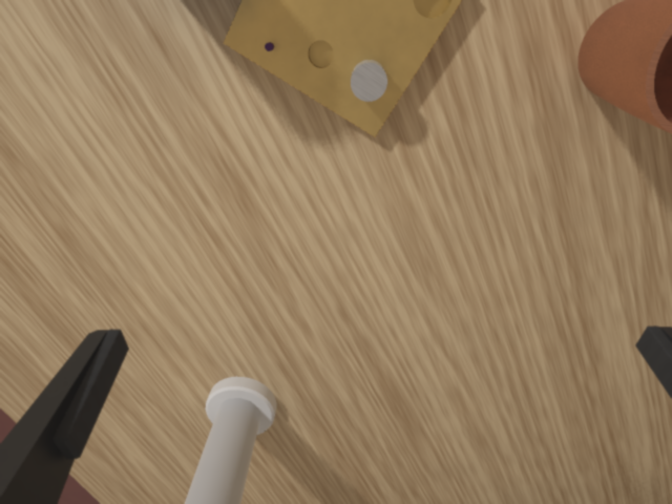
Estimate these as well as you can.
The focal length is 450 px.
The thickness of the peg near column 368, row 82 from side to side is 0.030 metres.
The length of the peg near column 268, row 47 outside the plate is 0.008 metres.
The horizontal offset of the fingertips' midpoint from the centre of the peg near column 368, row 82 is 0.010 metres.
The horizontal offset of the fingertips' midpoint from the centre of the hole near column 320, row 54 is 0.051 metres.
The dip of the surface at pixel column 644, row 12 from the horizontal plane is 87 degrees.
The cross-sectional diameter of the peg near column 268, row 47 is 0.007 metres.
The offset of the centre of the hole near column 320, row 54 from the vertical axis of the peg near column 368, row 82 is 0.045 metres.
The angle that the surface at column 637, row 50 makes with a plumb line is 2 degrees.
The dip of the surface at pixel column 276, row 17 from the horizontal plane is 0 degrees.
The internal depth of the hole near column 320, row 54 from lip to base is 0.008 metres.
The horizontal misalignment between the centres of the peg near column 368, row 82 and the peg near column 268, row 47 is 0.087 metres.
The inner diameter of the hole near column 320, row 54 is 0.022 metres.
